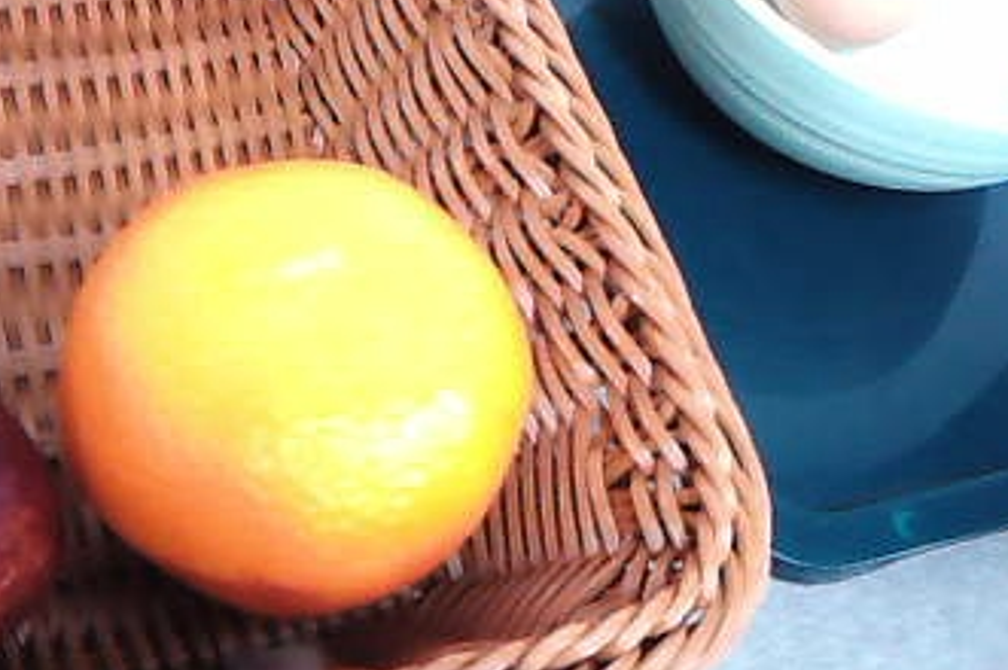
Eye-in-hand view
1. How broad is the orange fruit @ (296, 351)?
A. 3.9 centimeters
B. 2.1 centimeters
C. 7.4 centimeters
C. 7.4 centimeters
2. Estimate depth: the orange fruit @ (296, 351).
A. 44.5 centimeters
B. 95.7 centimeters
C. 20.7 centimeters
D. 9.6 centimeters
C. 20.7 centimeters
